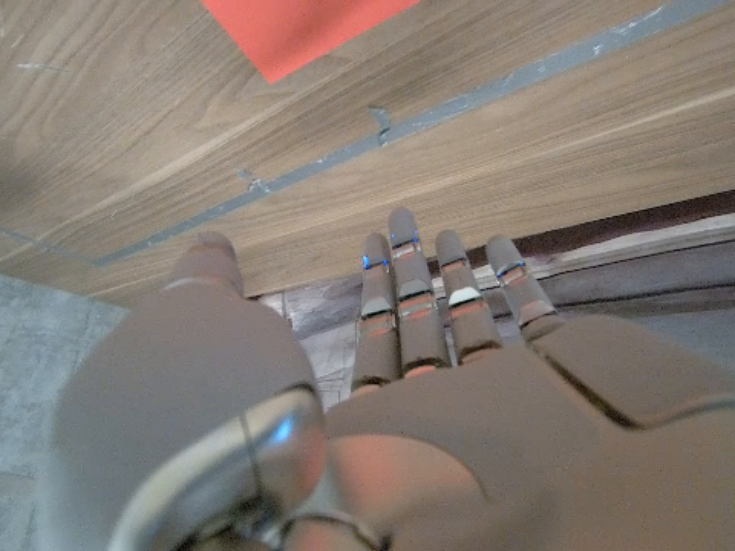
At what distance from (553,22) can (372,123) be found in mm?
148

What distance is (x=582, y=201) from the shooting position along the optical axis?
42.9 centimetres

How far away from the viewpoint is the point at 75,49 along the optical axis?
255mm

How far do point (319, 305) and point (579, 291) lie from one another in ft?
1.457

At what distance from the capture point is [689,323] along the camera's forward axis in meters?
0.365

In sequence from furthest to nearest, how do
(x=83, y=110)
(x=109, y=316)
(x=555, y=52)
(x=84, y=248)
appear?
(x=109, y=316) → (x=84, y=248) → (x=83, y=110) → (x=555, y=52)

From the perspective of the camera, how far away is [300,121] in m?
0.316

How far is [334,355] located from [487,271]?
0.961 feet

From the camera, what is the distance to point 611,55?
26.4 centimetres

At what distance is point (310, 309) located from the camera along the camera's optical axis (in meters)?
0.691

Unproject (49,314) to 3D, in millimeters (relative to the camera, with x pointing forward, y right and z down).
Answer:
(698, -672, 76)

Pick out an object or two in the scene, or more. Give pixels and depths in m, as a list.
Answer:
- paper (297,28): 0.243 m

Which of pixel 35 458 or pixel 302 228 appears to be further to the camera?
pixel 35 458

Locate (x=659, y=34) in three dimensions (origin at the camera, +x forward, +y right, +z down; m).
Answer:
(0.250, 0.206, -0.156)

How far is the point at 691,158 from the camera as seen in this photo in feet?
1.189

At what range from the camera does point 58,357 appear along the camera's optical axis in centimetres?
70.1

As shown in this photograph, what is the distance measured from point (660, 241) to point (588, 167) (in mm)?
141

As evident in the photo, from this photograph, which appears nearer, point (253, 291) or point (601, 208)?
point (601, 208)
